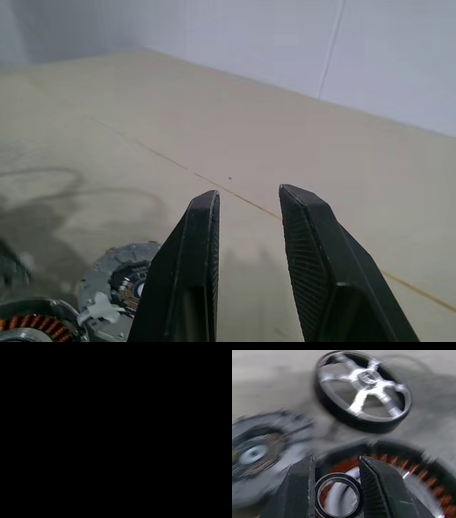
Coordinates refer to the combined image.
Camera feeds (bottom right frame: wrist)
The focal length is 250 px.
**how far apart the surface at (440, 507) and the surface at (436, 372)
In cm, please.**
About 16.2 centimetres, straight-line.

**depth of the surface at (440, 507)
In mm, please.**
136 millimetres or so.

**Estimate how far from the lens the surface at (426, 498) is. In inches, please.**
Maybe 5.4 inches.

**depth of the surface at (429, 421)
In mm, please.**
204 millimetres.

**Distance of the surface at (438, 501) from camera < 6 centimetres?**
no

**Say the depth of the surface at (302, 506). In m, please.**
Close to 0.065 metres.

